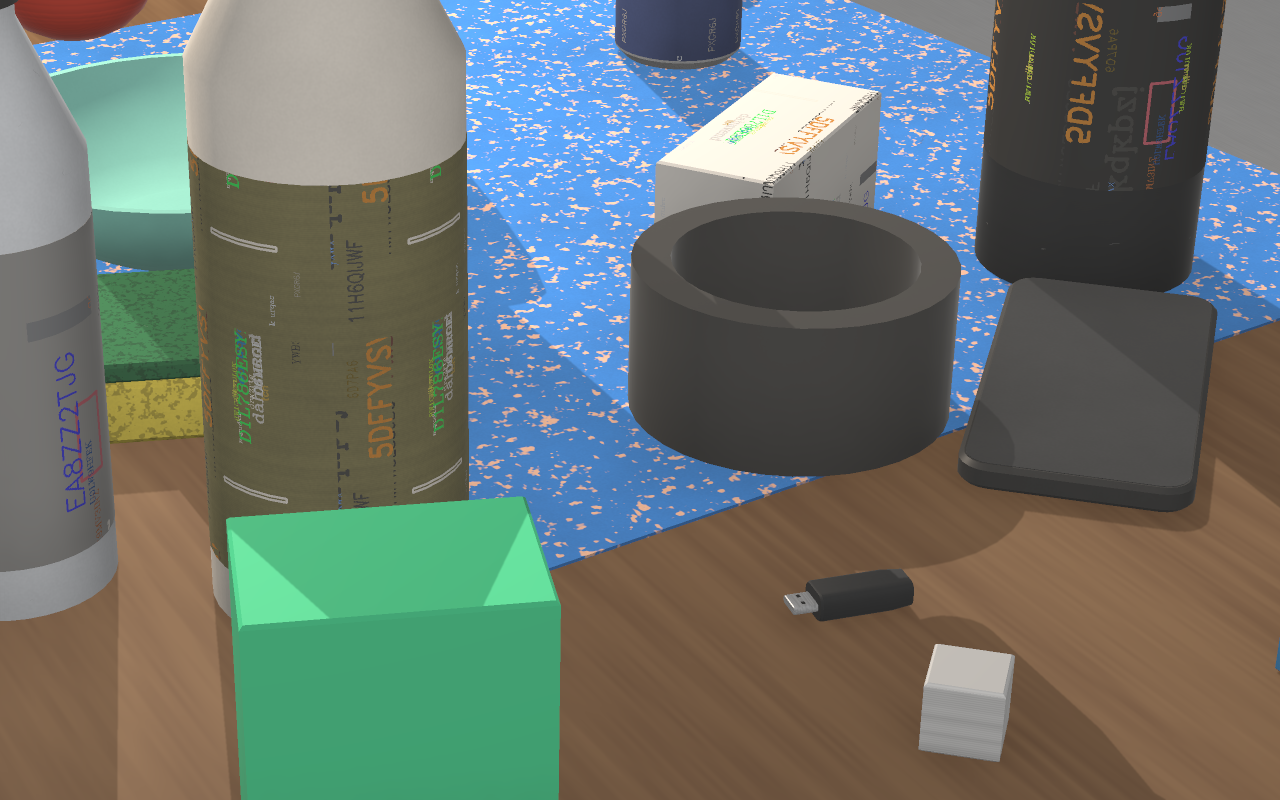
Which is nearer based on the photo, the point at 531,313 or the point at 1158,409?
the point at 1158,409

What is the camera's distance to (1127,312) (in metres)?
0.866

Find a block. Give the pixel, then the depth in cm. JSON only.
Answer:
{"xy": [966, 702], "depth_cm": 64.0}

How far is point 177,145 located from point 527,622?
18.00 inches

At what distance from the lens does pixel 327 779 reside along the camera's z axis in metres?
0.568

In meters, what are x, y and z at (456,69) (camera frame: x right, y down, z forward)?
(-0.045, -0.080, 0.641)

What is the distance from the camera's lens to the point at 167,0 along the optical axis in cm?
116.4

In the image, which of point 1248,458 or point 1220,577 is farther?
point 1248,458

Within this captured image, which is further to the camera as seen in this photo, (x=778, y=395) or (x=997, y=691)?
(x=778, y=395)

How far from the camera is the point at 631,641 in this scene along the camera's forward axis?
2.273ft

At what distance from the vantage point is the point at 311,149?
62.4 cm

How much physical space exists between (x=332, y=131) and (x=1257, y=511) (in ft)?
1.000

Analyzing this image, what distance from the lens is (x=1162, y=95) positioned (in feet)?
2.834

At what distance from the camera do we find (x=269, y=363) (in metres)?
0.652

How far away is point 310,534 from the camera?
0.583m

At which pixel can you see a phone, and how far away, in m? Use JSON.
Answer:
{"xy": [1093, 396], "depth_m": 0.809}

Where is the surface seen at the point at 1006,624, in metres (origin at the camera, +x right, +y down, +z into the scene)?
(0.098, 0.060, 0.705)

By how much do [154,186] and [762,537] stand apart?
0.320 m

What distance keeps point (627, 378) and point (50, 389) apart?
0.217 metres
